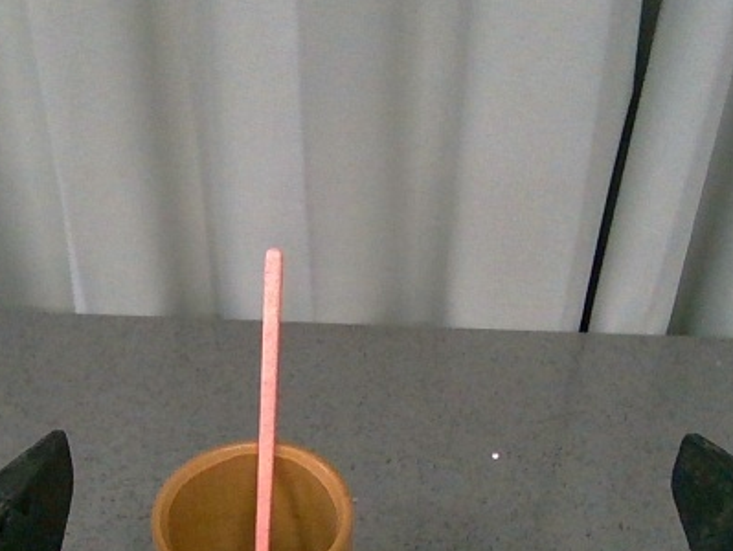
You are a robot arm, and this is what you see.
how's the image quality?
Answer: It's a bit grainy and soft, with dim, fairly even lighting.
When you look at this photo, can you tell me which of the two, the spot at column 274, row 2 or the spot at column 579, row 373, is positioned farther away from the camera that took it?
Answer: spot at column 579, row 373
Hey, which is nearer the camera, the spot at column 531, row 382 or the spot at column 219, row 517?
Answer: spot at column 219, row 517
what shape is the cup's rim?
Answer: round
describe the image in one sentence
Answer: A pink stick stands in an orange-brown cup on a speckled gray surface, with pale curtains behind and dark gripper tips at both lower edges.
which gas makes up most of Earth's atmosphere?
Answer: nitrogen
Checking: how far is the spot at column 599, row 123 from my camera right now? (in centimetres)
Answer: 56.4
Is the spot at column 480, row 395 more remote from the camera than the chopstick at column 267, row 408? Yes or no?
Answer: Yes.
